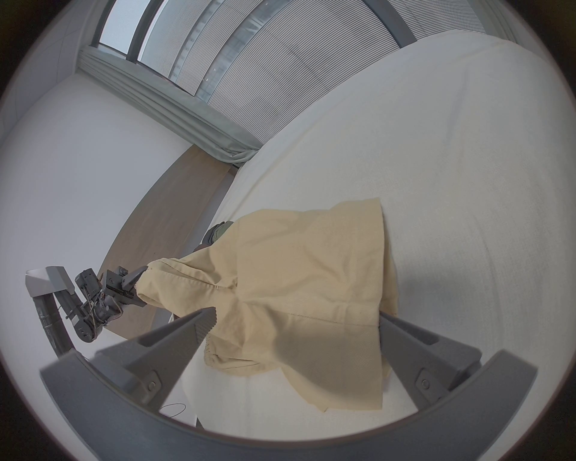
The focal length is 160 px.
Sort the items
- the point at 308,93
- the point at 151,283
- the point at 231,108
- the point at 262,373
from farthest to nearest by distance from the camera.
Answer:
the point at 231,108
the point at 308,93
the point at 151,283
the point at 262,373

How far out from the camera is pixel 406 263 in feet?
0.376

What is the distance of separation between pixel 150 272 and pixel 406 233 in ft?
1.231

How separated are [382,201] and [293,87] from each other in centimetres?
116.4

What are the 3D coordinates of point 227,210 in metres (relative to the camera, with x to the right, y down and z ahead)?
(-0.293, -0.103, 0.739)

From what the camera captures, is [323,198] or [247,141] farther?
[247,141]

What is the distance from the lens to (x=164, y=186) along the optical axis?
0.864 metres

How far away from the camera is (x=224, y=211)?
2.578ft

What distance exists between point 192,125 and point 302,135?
1013 mm

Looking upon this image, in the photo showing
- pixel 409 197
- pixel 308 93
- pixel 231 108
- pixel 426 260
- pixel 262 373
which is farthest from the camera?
pixel 231 108

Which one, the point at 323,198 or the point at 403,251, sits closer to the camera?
the point at 403,251

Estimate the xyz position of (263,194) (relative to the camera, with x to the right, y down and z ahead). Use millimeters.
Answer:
(-72, -114, 468)

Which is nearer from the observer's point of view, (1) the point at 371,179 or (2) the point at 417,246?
(2) the point at 417,246

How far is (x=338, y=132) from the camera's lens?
326 mm

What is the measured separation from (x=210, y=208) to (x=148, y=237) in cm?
46.5

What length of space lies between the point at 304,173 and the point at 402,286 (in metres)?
0.299

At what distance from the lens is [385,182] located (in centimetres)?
16.9

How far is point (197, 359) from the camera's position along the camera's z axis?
0.284 meters

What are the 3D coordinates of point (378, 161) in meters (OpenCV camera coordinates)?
(0.131, -0.099, 0.192)

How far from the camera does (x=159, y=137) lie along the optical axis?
3.063 ft

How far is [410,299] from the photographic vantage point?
9.8 cm

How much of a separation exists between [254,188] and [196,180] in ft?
2.448

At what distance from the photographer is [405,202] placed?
0.138m
